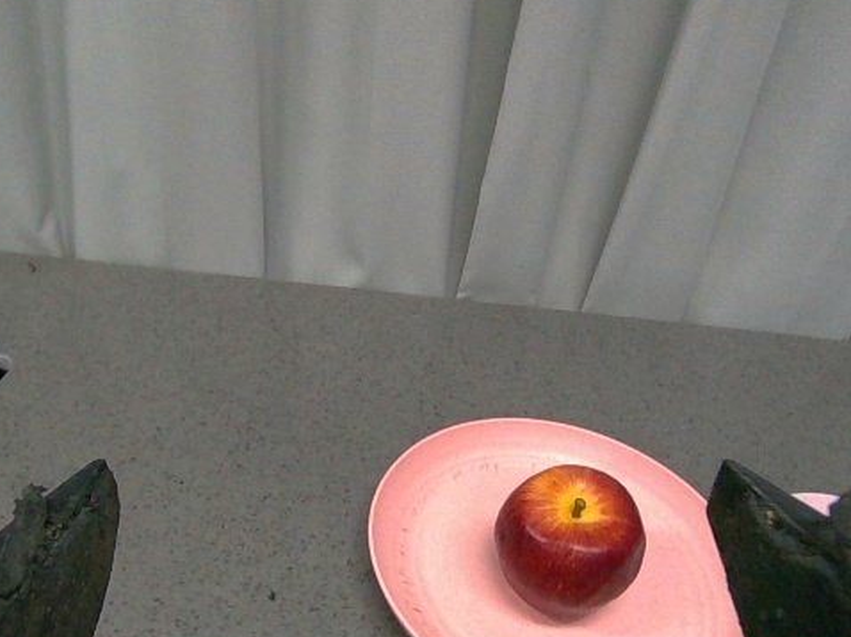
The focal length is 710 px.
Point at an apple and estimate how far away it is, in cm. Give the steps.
Pixel: (568, 534)
Edges: (504, 573), (636, 506)
Apparent size = sqrt((636 - 504)^2 + (573 - 506)^2) = 148 px
Physical size: about 8.1 cm
Depth = focal length * physical size / apparent size = 710 * 8.1 / 148 = 38.9 cm
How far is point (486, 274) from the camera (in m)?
0.713
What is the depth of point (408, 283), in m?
0.732
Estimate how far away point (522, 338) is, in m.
0.678
